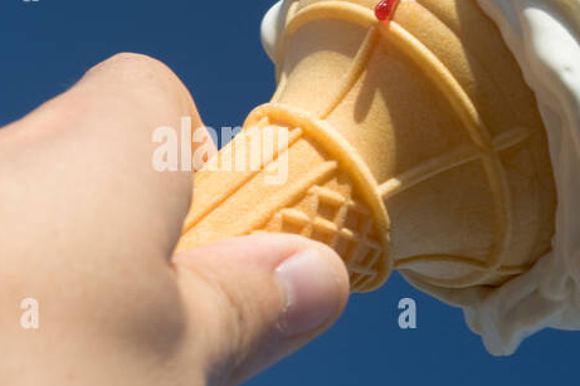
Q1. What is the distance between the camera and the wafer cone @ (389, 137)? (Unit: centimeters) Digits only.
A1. 22.7

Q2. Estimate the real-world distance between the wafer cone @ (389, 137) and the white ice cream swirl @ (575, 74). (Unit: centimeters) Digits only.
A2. 2.9

